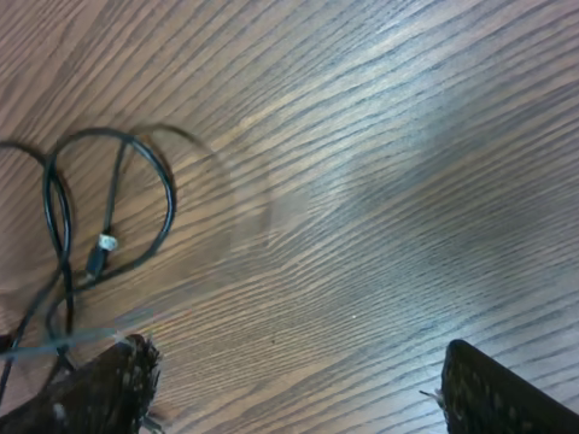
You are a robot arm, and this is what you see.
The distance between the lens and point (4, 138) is 31 centimetres.
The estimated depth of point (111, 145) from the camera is 28 centimetres.
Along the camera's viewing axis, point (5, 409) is 40 centimetres out.
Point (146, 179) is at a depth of 28 centimetres.
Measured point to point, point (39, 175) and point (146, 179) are 10 centimetres apart.
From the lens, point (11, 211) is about 33 centimetres away.
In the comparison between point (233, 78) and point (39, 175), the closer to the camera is point (233, 78).
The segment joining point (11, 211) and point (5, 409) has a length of 22 centimetres.
